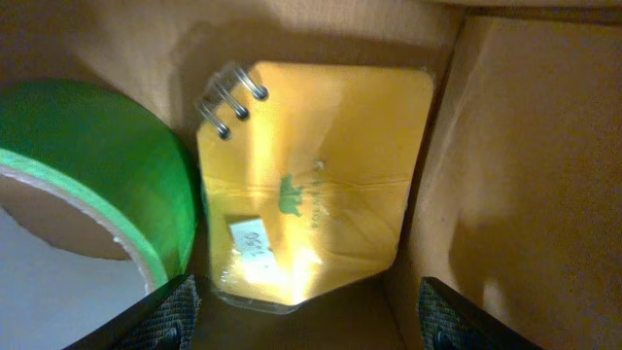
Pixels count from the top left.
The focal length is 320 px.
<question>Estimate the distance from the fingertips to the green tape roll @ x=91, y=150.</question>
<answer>0.071 metres</answer>
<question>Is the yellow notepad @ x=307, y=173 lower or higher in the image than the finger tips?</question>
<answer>higher</answer>
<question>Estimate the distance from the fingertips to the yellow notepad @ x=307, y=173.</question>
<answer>0.037 metres</answer>
